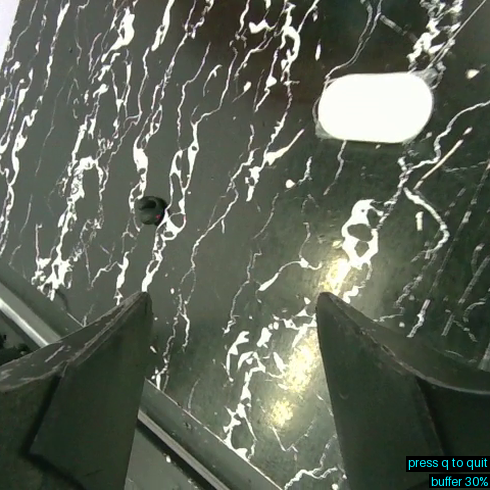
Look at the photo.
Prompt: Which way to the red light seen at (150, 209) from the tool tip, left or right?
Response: Left

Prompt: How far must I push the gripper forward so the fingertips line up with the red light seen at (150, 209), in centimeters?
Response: 16.9cm

